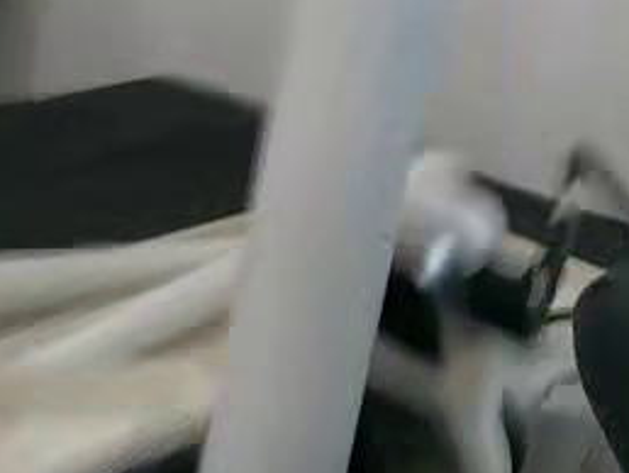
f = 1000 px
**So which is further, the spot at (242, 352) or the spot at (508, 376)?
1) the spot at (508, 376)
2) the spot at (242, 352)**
1)

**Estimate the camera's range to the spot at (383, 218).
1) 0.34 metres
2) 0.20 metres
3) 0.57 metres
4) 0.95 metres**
2)

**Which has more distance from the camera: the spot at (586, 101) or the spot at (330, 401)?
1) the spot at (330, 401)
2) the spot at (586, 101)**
2)

